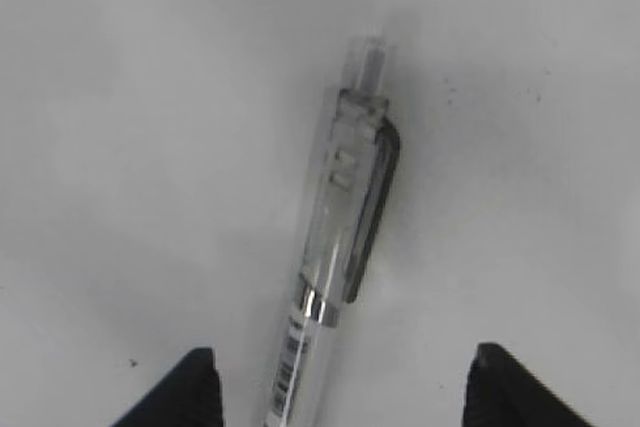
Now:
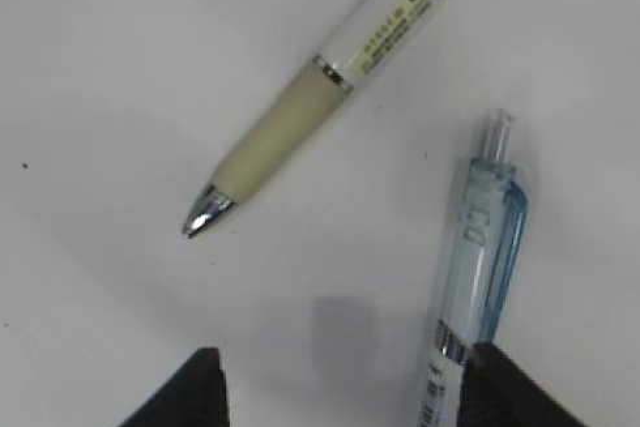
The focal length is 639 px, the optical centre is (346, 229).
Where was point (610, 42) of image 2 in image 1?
[43, 11]
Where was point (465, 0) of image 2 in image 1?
out of view
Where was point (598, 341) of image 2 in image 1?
[48, 340]
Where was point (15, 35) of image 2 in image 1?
out of view
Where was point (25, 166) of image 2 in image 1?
out of view
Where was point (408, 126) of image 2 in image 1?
out of view
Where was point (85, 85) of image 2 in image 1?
out of view
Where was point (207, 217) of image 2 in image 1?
out of view
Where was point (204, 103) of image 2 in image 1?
out of view
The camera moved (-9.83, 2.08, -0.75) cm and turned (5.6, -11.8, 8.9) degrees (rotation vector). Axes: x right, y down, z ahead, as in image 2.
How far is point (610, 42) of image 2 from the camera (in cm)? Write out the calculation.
Same point in image 1: (43, 11)
Lens distortion: small
Corrected for the turn = (43, 11) rotated by (-5.6, 11.8, -8.9) degrees = (175, 126)
Disparity in x = 175 - 610 = -435 px
Pixels from centre = 175 - 346 = -171 px
Depth = (focal length · move right - pixels from centre · move ahead) / disparity = (639 · (-9.83) - (-171) · (-0.75)) / (-435) = (-6281.37 - 128.25) / (-435) = -6409.62 / (-435) = 14.7 cm
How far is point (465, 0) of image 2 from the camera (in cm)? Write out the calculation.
Same point in image 1: out of view, so can't triangulate
Depth ≈ 14.9 cm
